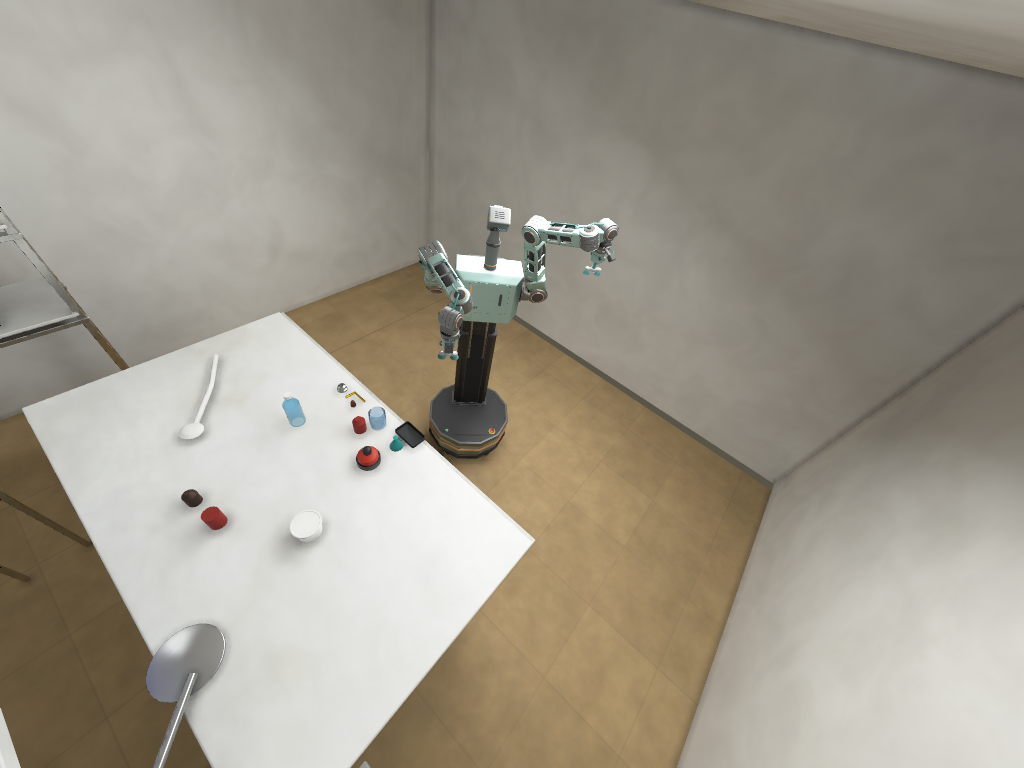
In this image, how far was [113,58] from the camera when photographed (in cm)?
191.4

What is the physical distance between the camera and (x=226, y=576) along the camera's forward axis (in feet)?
4.214

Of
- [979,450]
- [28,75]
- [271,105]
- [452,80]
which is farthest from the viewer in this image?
[452,80]

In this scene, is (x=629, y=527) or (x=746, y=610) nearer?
(x=746, y=610)

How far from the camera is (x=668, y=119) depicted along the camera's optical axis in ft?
7.536

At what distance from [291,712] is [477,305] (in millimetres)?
1614

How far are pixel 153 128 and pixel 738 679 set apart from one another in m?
4.260

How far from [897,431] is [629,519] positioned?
1.533 metres

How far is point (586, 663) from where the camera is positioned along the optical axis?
2.017m

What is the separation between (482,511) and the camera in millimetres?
1587

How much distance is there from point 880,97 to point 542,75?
191.8 centimetres

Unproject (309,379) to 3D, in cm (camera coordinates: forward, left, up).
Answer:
(189.8, 101.4, 2.3)

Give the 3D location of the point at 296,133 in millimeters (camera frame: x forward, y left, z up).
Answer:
(2709, 1539, 1789)

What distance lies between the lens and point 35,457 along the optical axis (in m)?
2.254

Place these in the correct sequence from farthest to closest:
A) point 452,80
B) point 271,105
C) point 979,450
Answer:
point 452,80
point 271,105
point 979,450

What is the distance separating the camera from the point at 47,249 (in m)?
2.110

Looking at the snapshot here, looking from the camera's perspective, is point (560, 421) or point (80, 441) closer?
point (80, 441)

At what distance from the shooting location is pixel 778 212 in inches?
85.84

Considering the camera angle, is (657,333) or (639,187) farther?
(657,333)

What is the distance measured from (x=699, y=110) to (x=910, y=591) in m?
2.468

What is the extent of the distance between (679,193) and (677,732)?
9.948ft

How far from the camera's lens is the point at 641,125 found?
2.403m

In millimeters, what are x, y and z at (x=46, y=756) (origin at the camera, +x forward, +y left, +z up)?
(1509, 1853, -1483)
